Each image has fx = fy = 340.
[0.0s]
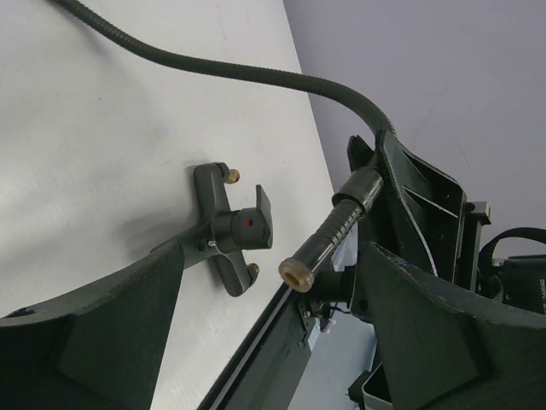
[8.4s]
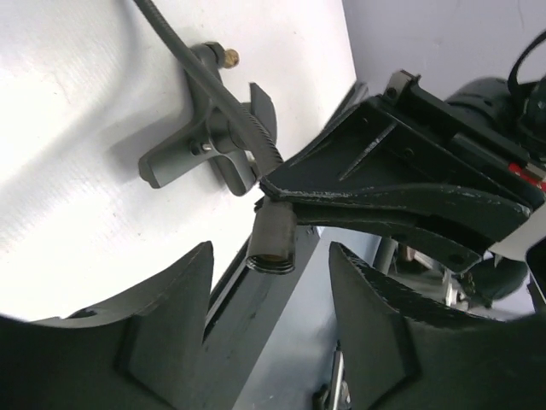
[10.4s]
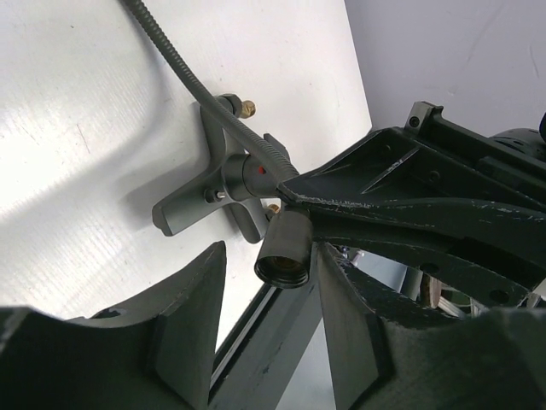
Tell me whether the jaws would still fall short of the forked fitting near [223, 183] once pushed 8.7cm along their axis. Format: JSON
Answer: {"value": true}
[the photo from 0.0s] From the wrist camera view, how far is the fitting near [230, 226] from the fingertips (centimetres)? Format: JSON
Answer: {"value_cm": 24.0}
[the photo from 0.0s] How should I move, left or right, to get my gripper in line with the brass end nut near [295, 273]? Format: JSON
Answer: {"value": "right"}
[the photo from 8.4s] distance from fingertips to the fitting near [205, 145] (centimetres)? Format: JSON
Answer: {"value_cm": 20.8}
